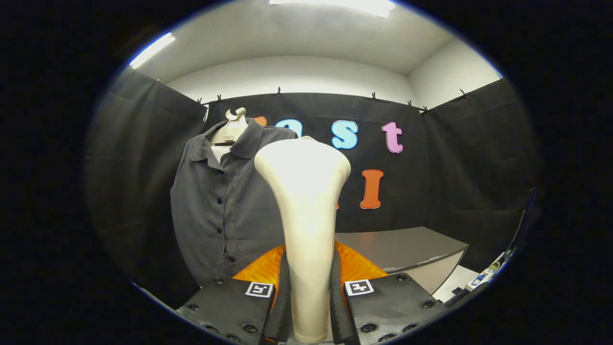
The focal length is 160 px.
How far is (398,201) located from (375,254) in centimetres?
72.8

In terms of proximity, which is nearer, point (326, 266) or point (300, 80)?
point (326, 266)

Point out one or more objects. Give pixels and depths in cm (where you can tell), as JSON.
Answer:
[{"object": "cream garment steamer", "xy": [306, 211], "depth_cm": 11.3}, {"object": "pale hanger", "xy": [231, 128]}, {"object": "grey table", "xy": [407, 247], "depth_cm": 46.4}, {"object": "dark grey buttoned shirt", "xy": [220, 206], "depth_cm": 33.4}, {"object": "white sheet", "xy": [457, 282]}]

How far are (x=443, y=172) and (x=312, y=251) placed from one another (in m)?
1.413

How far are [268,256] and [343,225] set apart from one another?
0.992 metres

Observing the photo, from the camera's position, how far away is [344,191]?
1.020m

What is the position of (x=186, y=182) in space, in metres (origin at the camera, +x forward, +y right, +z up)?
(0.330, -0.341, -0.011)

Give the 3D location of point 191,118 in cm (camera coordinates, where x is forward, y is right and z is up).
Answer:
(96.9, -104.1, 60.6)

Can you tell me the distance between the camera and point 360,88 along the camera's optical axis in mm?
1361

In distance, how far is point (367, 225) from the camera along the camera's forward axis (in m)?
1.018

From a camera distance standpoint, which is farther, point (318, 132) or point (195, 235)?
point (318, 132)

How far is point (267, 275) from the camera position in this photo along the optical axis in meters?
0.080

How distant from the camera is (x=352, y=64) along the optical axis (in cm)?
141.1

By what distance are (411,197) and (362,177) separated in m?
0.461

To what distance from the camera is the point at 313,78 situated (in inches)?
53.35

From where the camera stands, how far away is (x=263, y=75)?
52.91 inches

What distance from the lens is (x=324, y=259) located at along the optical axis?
0.099 metres

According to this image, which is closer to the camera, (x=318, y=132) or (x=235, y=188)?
(x=235, y=188)
